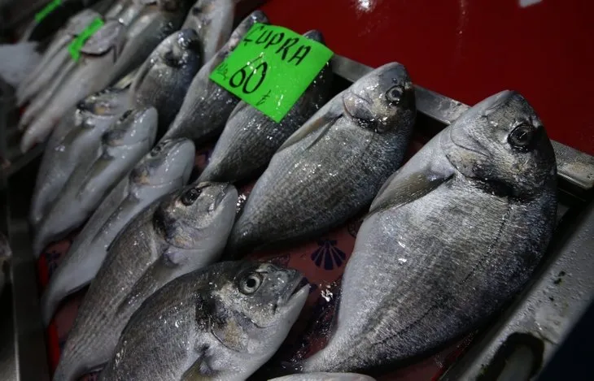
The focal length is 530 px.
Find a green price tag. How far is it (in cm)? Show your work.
Pixel: (272, 69)
Opposite edges: (218, 84), (330, 51)
Size in the image = √((330 - 218)² + (84 - 51)²) = 117 px
Physical size ≈ 11.0 cm
Distance = focal length × physical size / size in the image = 530 × 11.0 / 117 = 49.8 cm
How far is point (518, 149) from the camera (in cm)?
34.8
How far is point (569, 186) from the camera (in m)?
0.360
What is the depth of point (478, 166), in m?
0.356
